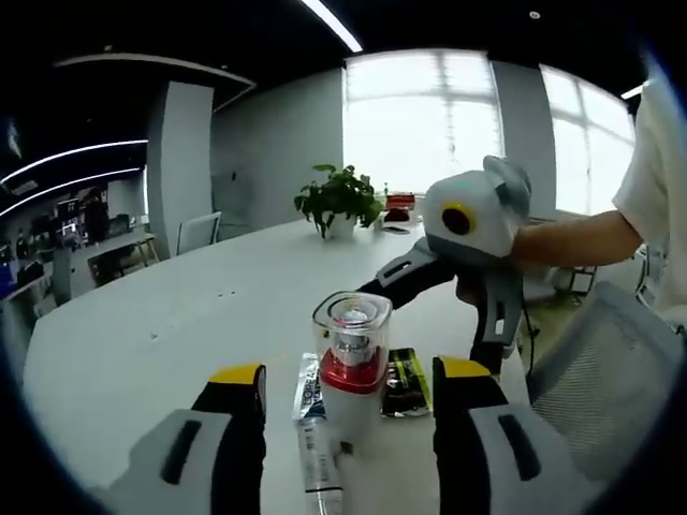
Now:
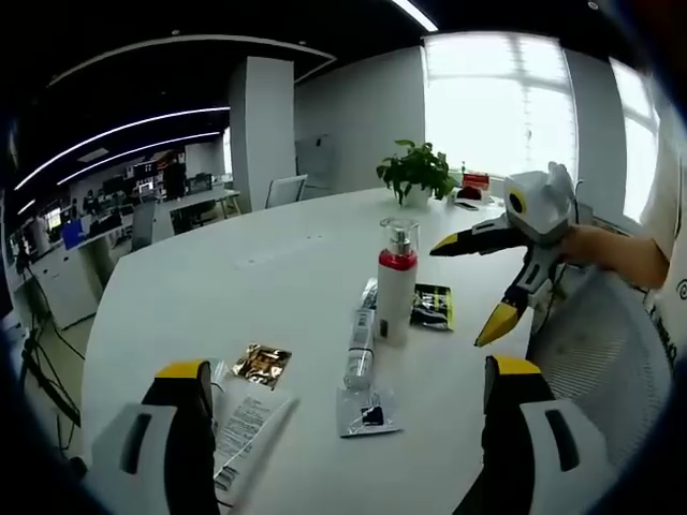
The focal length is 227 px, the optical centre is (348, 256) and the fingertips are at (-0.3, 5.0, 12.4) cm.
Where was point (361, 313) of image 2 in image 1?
[305, 428]
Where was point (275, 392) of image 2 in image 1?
out of view
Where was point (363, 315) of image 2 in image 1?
[309, 432]
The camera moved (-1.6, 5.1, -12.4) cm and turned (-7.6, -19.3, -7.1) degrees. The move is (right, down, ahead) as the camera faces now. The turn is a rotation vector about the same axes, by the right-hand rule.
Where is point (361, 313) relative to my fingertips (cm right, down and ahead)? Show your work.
Match in image 1: (305, 428)
Lens distortion: too large to triangulate
Estimated depth ≈ 31.1 cm
Right of the camera ≈ 1.7 cm
Down from the camera ≈ 8.1 cm
From the fingertips = (right, down, depth) - fingertips = (1.7, 8.1, 31.1) - (-0.3, 5.0, 12.4) = (2.0, 3.1, 18.7) cm
Between the fingers? no
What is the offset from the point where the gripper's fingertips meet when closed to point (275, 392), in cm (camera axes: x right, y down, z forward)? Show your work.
Match in image 1: out of view, so can't triangulate
Estimated depth ≈ 20.8 cm
Right of the camera ≈ -8.1 cm
Down from the camera ≈ 15.0 cm
From the fingertips = (right, down, depth) - fingertips = (-8.1, 15.0, 20.8) - (-0.3, 5.0, 12.4) = (-7.8, 10.0, 8.4) cm
Between the fingers? no
